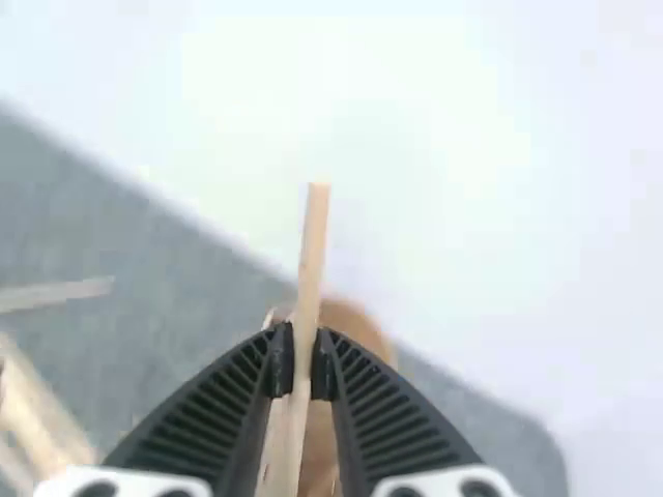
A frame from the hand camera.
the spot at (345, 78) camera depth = 44.1 cm
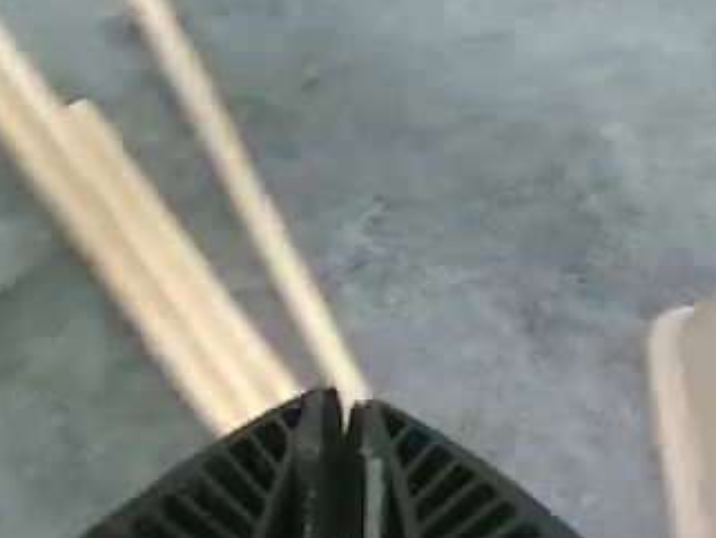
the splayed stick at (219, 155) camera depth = 22.9 cm
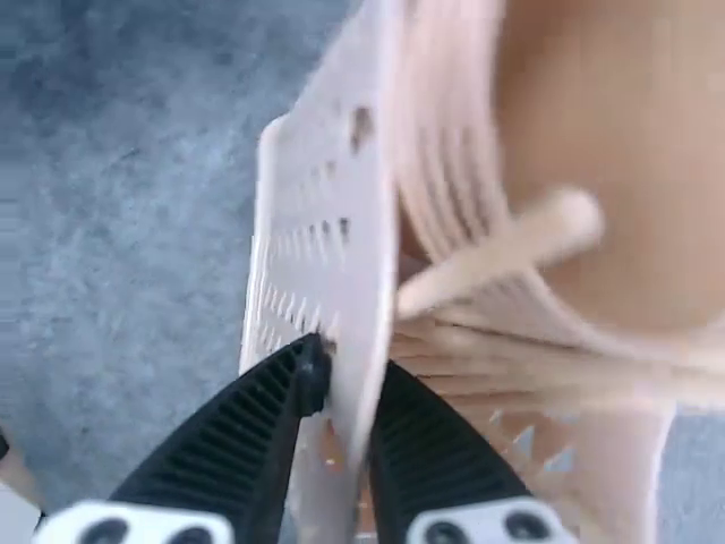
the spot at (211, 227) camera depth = 24.6 cm
